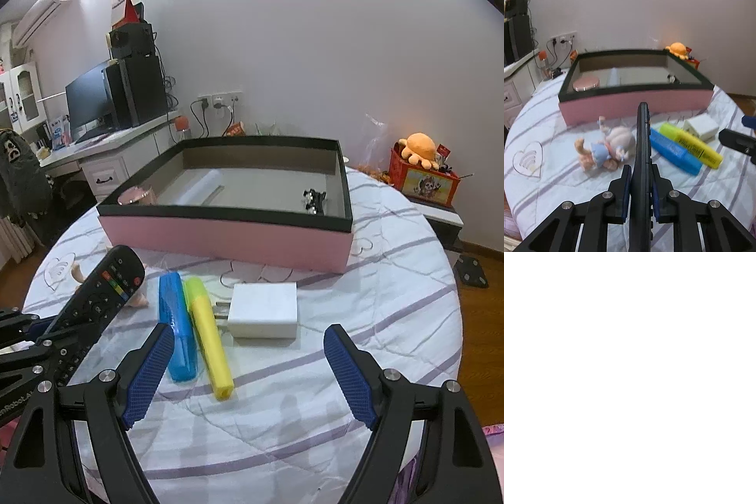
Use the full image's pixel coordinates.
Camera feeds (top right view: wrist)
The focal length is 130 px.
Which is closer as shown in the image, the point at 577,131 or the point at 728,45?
the point at 577,131

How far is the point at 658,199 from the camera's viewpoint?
69 mm

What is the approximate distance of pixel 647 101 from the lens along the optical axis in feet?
0.710

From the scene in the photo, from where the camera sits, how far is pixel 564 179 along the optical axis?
145mm

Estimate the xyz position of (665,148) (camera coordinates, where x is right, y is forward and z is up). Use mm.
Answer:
(46, 170, -30)

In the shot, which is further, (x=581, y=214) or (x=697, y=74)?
(x=697, y=74)

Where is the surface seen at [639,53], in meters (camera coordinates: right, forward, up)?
(0.026, 0.369, 0.223)

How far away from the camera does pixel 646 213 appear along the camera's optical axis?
0.072 meters

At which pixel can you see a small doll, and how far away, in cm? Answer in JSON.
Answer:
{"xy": [603, 150], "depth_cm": 15.4}

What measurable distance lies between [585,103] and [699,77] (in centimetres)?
24.1

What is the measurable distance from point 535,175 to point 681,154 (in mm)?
202

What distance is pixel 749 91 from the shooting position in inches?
66.70

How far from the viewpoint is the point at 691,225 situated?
4.6cm

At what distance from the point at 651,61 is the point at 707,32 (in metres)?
1.268

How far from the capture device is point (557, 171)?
5.95 inches

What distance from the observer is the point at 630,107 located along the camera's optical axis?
0.219 metres

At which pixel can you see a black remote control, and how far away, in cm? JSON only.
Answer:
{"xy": [642, 165], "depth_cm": 9.0}

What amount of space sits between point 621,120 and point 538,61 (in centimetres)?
111.8

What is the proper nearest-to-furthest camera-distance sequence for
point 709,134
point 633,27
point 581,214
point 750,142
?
1. point 581,214
2. point 750,142
3. point 709,134
4. point 633,27
